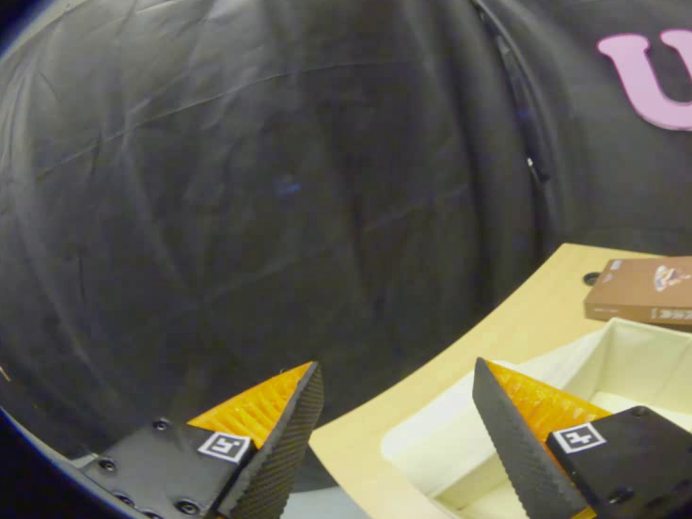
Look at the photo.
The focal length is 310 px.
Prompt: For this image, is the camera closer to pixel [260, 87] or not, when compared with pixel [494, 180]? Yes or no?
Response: Yes

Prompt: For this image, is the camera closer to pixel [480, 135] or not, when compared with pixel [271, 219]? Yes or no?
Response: No

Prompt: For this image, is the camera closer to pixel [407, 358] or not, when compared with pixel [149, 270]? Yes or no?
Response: No

